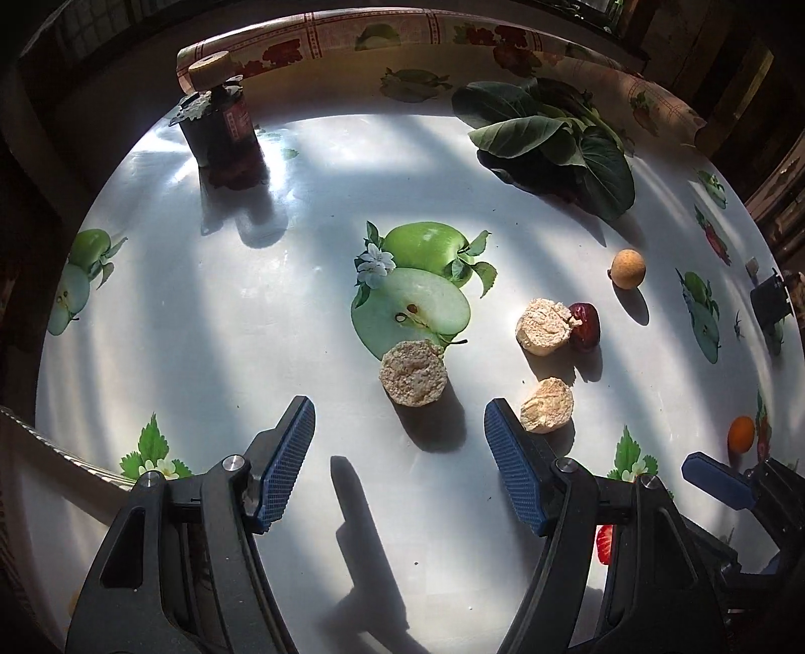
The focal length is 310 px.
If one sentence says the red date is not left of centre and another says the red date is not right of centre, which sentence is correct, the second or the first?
the first
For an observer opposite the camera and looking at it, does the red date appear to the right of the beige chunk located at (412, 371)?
no
